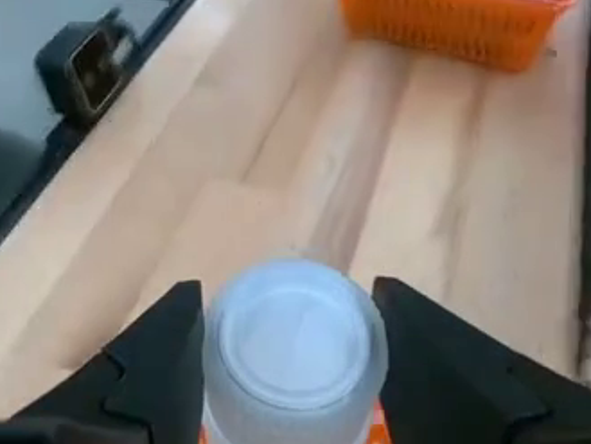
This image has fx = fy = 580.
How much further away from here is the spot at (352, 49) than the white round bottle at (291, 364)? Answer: 32.2 centimetres
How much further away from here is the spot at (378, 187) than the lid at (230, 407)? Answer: 23.6 centimetres
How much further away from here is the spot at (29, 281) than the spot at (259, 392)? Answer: 20.0 centimetres
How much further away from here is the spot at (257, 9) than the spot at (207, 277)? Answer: 16.1 centimetres
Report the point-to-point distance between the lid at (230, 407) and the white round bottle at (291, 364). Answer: 1.2 centimetres
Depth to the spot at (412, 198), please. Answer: 32.1 centimetres
